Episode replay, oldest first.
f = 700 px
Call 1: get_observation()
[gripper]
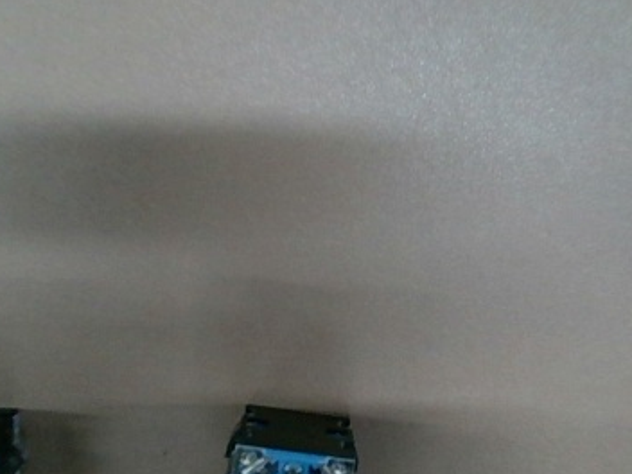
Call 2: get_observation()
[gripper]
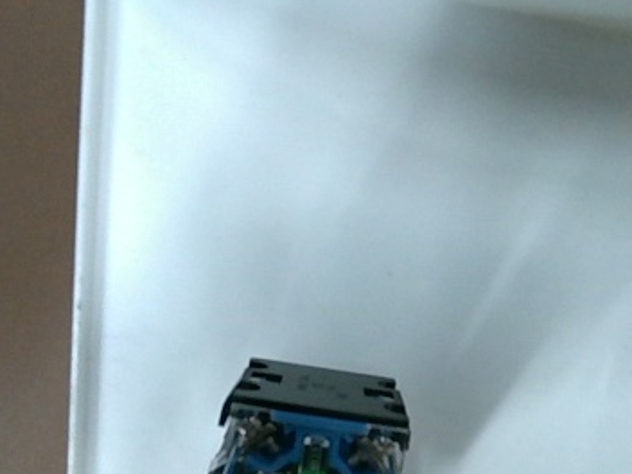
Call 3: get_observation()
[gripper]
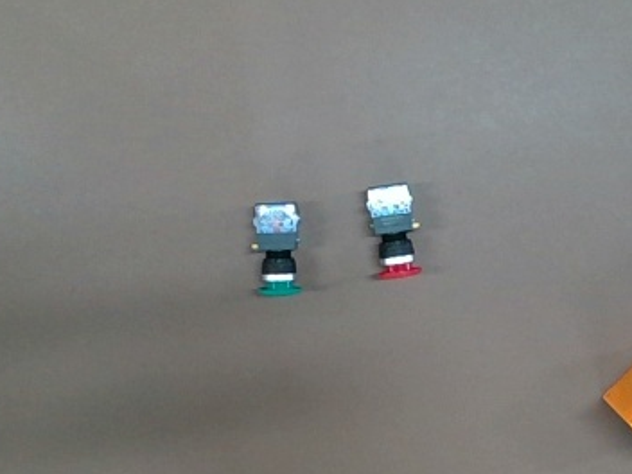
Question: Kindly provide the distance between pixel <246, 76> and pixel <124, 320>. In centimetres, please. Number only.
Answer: 24.1

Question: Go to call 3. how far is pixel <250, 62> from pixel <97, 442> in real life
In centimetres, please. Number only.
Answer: 37.1

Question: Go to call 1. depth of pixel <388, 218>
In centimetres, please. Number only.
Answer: 20.1

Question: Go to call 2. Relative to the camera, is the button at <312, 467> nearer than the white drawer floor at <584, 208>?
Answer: Yes

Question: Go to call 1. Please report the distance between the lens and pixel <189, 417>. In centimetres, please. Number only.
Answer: 21.2

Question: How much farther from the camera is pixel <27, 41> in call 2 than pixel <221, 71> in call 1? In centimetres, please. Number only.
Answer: 16.4

